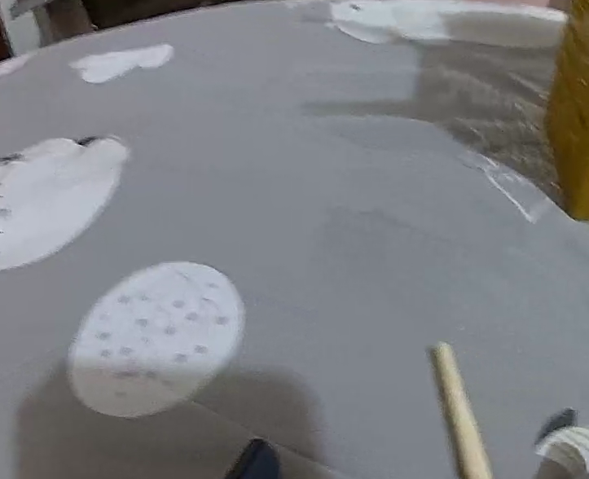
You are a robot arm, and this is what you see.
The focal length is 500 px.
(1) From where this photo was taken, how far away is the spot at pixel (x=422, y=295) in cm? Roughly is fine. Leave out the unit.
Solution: 15
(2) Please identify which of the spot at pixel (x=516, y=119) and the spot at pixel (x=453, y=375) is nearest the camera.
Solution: spot at pixel (x=453, y=375)
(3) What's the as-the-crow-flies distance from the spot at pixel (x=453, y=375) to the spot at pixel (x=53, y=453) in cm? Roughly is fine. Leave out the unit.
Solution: 12
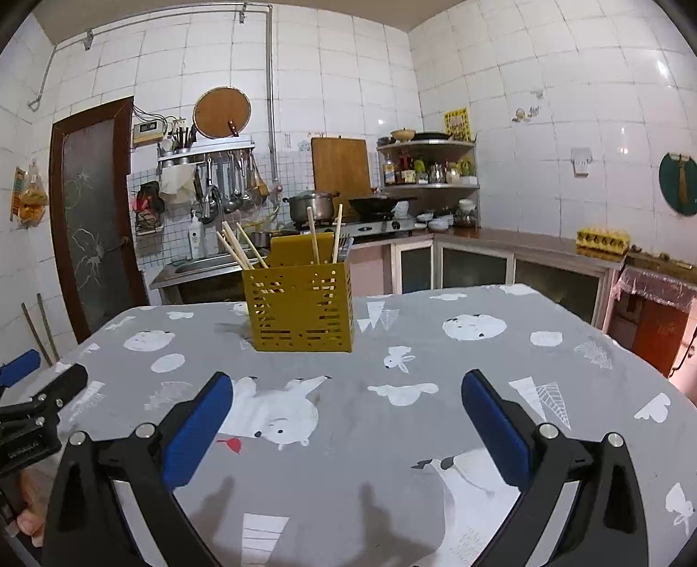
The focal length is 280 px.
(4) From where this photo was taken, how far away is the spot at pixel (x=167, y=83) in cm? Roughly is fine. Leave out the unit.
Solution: 115
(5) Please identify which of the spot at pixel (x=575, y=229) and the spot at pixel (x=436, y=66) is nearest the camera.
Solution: spot at pixel (x=575, y=229)
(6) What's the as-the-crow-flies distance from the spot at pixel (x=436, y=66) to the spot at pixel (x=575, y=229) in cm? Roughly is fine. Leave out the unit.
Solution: 173
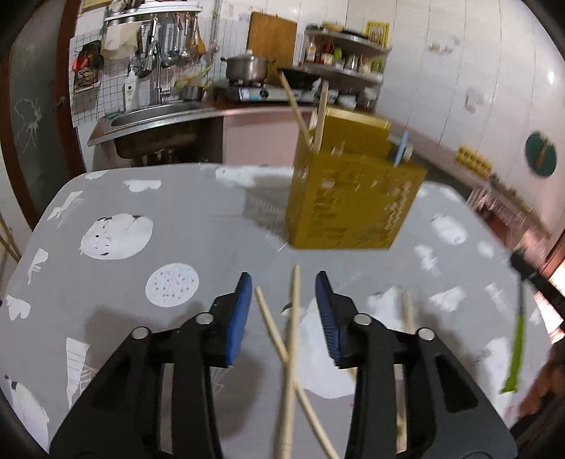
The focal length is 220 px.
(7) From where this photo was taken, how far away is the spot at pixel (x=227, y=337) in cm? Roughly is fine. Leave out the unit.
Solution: 7
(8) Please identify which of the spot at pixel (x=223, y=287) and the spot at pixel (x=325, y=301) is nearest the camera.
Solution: spot at pixel (x=325, y=301)
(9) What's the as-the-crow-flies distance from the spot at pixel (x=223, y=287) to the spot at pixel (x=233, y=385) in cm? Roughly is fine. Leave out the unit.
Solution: 10
